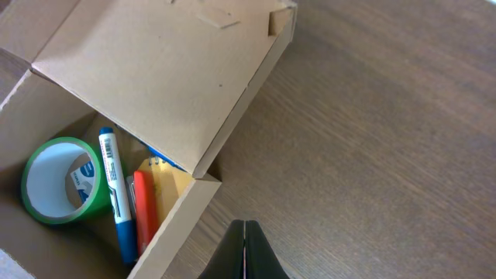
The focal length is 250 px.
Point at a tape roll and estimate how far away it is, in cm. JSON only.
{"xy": [49, 205], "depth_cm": 27.1}
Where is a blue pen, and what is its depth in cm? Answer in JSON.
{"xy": [125, 222], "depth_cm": 24.7}
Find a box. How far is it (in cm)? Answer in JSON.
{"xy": [153, 66], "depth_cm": 21.5}
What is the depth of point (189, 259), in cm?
27.9
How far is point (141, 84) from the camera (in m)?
0.213
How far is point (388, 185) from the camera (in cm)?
27.1
